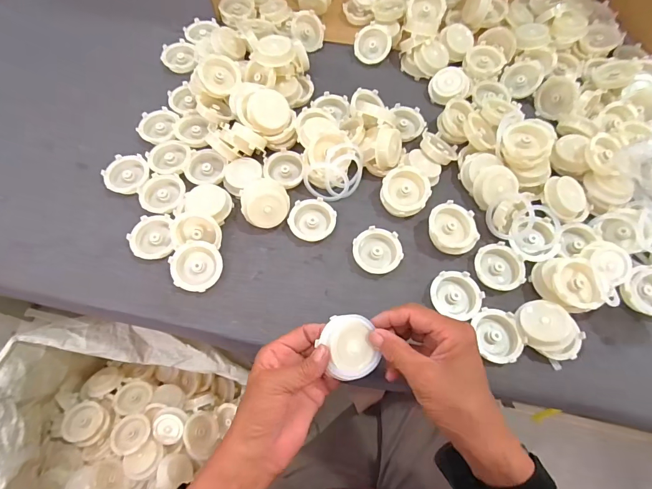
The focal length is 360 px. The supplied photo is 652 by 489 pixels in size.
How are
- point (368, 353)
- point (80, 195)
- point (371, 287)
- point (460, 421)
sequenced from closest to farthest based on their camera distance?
1. point (460, 421)
2. point (368, 353)
3. point (371, 287)
4. point (80, 195)

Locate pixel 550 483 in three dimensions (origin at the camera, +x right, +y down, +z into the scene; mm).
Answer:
(173, 184, 277)

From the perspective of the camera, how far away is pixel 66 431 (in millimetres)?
564

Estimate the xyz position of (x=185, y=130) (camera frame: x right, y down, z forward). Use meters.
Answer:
(-0.205, -0.167, 0.524)

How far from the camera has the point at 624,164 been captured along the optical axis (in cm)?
47.1

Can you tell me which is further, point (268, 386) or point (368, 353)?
point (368, 353)

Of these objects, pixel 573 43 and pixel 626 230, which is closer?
pixel 626 230

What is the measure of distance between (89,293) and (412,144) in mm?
464

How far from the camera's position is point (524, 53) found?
0.570 meters

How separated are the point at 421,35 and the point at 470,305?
412mm

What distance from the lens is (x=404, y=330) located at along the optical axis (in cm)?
34.4

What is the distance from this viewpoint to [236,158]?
48.9cm

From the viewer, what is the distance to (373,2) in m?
0.612

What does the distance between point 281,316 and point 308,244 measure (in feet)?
0.308

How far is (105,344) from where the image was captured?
1.743ft

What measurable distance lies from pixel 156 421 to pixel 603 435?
45.24 inches

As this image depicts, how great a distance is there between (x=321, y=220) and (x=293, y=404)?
0.742 feet

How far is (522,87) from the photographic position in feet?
1.829

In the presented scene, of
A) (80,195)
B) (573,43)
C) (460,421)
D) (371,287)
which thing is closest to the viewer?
(460,421)

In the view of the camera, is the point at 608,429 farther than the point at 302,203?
Yes

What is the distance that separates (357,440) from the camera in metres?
0.518

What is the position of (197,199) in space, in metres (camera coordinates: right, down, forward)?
(-0.164, -0.057, 0.460)

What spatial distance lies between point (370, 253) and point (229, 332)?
0.630 feet
